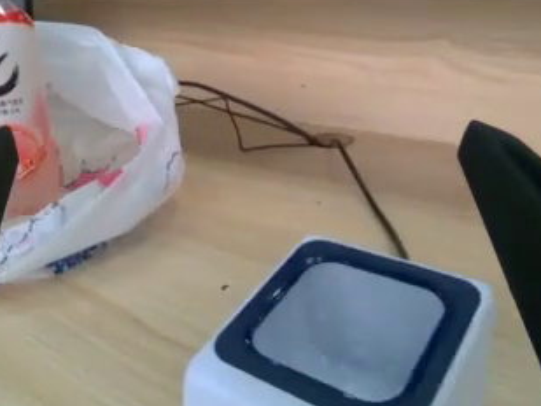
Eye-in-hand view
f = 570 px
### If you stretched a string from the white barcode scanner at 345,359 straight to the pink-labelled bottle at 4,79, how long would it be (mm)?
350 mm

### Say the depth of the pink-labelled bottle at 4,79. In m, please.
0.431 m

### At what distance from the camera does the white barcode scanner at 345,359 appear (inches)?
9.5 in

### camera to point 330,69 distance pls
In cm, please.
62.8 cm

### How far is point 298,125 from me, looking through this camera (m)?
0.663 m

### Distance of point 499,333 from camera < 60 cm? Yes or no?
yes

